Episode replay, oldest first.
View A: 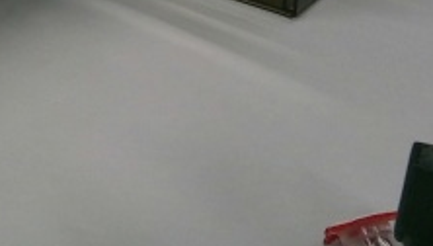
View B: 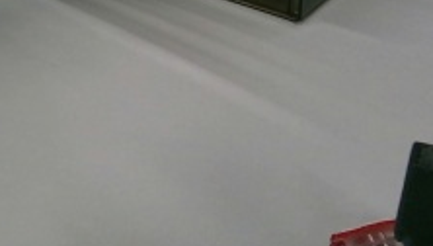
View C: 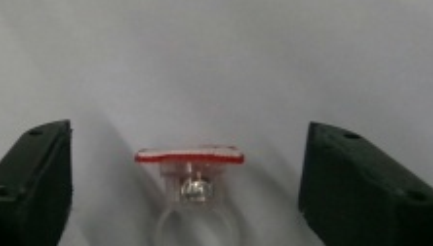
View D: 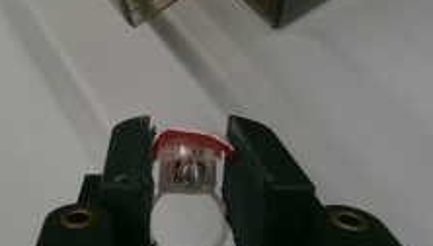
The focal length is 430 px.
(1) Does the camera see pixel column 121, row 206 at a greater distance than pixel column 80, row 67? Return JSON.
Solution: {"estimate": false}
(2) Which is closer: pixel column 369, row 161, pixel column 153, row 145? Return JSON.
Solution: {"estimate": "pixel column 153, row 145"}
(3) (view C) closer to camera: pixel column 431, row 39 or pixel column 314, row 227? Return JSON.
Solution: {"estimate": "pixel column 314, row 227"}
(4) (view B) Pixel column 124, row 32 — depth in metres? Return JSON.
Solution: {"estimate_m": 0.268}
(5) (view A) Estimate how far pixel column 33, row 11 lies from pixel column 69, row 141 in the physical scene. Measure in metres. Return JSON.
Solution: {"estimate_m": 0.146}
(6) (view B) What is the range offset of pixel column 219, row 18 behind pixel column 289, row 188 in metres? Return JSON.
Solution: {"estimate_m": 0.090}
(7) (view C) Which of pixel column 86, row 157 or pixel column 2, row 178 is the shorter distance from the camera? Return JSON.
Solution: {"estimate": "pixel column 2, row 178"}
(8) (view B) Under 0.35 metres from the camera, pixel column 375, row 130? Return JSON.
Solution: {"estimate": true}
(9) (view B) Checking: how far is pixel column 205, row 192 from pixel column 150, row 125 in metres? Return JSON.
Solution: {"estimate_m": 0.049}
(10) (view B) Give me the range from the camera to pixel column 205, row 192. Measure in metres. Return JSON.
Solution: {"estimate_m": 0.179}
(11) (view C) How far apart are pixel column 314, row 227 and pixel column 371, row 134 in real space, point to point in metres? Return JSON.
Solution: {"estimate_m": 0.034}
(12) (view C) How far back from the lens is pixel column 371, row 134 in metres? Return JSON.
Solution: {"estimate_m": 0.119}
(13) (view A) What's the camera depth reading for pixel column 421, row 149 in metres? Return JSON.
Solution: {"estimate_m": 0.091}
